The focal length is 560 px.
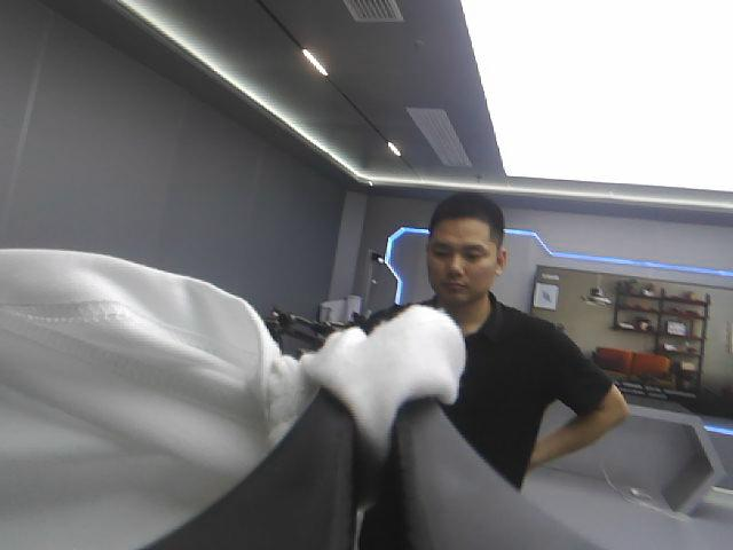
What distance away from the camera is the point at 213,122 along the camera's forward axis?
3.052 metres

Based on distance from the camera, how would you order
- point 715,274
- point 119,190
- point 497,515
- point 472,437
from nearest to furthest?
point 497,515 → point 472,437 → point 119,190 → point 715,274

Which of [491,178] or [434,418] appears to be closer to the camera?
[434,418]

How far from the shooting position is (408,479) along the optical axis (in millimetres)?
75

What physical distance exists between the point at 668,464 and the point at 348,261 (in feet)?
8.289

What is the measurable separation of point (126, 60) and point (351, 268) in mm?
2425

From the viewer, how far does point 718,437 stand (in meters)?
3.147

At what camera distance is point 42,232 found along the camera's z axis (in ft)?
7.560

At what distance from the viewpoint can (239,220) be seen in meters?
3.369

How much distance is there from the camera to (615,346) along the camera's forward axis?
3452 millimetres

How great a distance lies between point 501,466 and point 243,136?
262.2 cm

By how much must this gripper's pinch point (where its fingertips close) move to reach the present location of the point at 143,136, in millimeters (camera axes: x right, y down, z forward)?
(-1036, -553, 2542)

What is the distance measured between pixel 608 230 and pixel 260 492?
3.870 metres

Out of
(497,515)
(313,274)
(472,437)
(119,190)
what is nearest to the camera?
(497,515)

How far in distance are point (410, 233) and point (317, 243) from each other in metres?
0.798

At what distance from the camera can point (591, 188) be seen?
3465 mm

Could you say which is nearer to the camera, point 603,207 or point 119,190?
point 119,190

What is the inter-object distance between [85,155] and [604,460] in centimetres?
326.5

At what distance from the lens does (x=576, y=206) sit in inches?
142.36

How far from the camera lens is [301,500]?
69 millimetres

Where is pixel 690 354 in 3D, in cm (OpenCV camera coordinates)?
(187.1, 61.2, 328.9)

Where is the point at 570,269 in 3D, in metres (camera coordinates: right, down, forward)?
(1.320, 0.138, 3.644)

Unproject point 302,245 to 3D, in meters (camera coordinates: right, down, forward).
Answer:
(-0.443, -0.018, 4.032)

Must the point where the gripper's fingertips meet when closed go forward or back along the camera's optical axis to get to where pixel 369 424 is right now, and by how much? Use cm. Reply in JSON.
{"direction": "back", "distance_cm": 2.4}

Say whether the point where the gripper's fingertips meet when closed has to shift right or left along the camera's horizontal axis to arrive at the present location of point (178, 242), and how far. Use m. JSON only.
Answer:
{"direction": "left", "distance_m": 0.977}

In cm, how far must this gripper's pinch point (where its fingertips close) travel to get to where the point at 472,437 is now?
103.0
